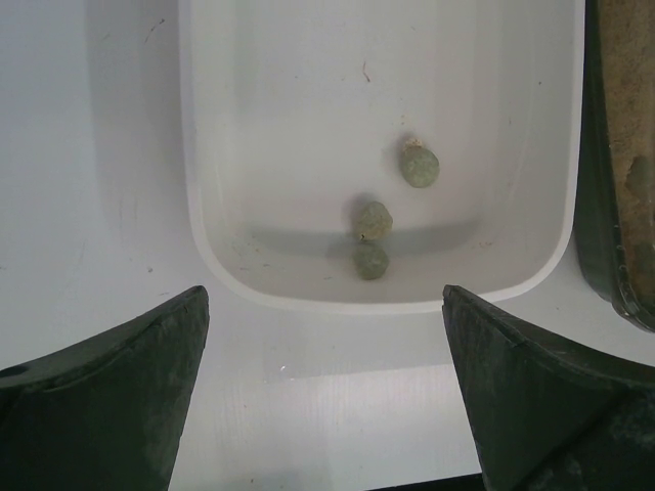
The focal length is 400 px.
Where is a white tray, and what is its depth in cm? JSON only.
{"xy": [305, 92], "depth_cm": 32.9}
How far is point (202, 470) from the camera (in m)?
0.33
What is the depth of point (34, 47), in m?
0.29
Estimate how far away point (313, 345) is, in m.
0.34
